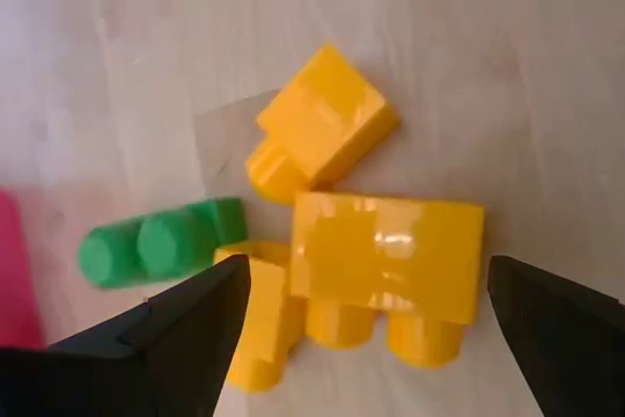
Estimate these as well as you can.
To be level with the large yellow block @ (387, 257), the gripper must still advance 1.3 cm.
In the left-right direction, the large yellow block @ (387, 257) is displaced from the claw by 0.6 cm to the right.
